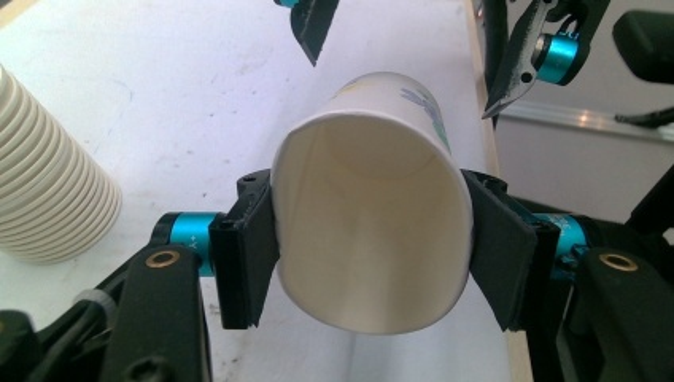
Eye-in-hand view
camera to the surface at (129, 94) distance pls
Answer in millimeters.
308

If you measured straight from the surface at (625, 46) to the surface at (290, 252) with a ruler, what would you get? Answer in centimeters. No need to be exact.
34

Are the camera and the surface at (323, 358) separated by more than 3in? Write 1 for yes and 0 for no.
1

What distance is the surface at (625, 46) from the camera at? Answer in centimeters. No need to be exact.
29

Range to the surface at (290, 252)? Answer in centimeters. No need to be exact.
10

